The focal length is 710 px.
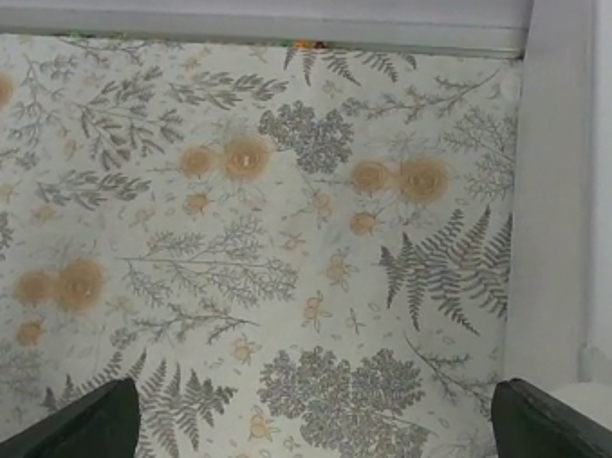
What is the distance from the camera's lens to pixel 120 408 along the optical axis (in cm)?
13.1

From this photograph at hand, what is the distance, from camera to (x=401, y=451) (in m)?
0.48

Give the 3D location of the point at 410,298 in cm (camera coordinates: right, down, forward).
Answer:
(7.8, 5.2, 52.5)

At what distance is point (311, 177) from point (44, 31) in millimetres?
310

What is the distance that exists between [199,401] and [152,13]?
36.1cm

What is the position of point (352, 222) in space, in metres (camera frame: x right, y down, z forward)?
(0.037, -0.004, 0.556)

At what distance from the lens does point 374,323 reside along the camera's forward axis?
523 mm

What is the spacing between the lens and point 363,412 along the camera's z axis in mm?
500

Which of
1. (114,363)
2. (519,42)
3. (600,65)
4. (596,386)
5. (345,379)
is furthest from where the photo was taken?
(519,42)

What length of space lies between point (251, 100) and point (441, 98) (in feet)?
0.52

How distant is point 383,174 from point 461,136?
68 millimetres

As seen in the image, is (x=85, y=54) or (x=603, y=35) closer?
(x=603, y=35)

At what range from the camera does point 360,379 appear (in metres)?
0.51

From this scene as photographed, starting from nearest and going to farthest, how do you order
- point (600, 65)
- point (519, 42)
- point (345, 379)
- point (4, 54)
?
1. point (600, 65)
2. point (345, 379)
3. point (519, 42)
4. point (4, 54)

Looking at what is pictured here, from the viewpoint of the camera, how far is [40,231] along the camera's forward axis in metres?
0.61

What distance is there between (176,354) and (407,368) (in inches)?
7.02

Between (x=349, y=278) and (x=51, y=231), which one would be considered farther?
(x=51, y=231)

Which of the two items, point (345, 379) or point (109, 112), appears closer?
point (345, 379)

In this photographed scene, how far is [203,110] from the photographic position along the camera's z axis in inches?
24.43

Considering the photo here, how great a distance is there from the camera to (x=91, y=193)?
0.61m

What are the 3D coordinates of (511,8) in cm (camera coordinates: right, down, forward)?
(16.6, -17.7, 58.5)

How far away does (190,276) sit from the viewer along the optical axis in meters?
0.56
